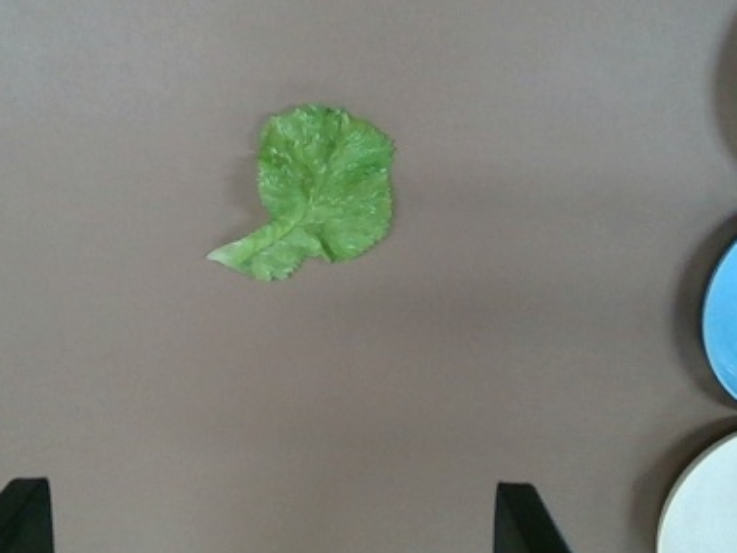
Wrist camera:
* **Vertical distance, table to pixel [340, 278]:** 0.0 cm
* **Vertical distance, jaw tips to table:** 46.4 cm
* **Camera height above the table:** 61.4 cm
